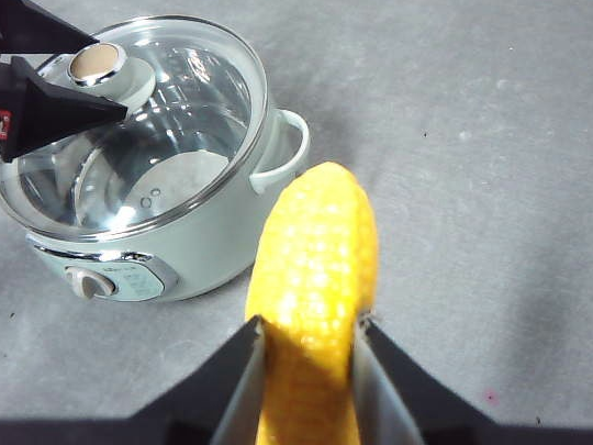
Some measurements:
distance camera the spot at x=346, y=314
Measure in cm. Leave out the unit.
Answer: 12.2
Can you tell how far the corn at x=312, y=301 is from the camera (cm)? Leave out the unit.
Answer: 12.1
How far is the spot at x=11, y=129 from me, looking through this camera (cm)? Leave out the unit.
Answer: 33.5
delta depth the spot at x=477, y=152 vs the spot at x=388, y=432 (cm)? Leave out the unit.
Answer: 40.8
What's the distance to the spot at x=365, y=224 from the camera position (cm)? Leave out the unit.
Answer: 13.3
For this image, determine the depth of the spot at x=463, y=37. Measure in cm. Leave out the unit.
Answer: 58.3
